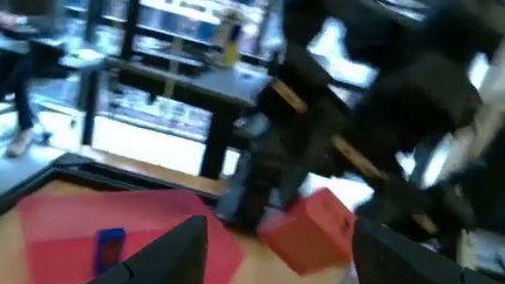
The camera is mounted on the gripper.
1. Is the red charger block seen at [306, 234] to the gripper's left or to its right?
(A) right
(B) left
(A)
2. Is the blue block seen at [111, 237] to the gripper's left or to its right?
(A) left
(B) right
(A)
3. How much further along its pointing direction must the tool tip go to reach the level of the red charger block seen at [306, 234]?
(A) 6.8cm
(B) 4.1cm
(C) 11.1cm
(C)
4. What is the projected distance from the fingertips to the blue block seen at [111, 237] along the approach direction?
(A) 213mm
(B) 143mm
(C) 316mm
(C)
